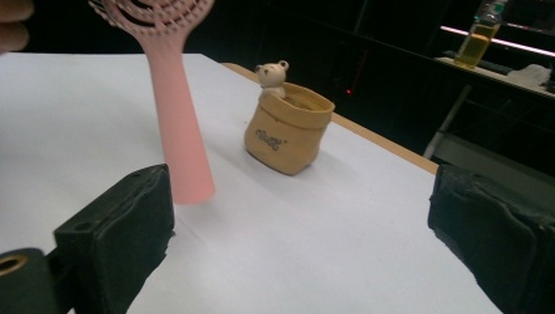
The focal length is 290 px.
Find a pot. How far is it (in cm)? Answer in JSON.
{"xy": [288, 128], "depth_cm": 27.9}
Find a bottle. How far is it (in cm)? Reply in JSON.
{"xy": [477, 41], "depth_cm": 103.1}
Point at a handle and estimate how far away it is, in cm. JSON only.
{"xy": [178, 138], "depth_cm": 18.4}
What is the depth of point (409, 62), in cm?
105.7
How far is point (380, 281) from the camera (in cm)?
21.2
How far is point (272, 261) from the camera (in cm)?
20.7
